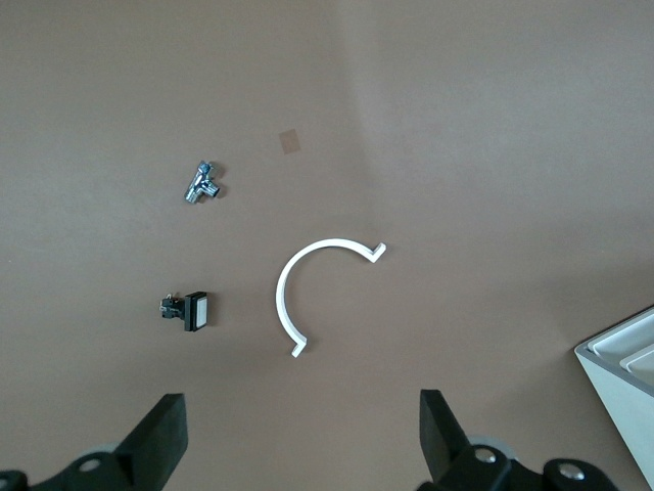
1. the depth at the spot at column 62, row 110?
Around 54.1 cm.
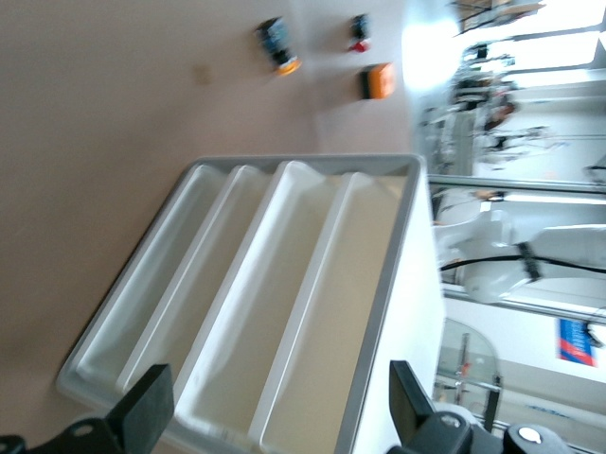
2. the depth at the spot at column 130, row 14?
Around 37.4 cm.
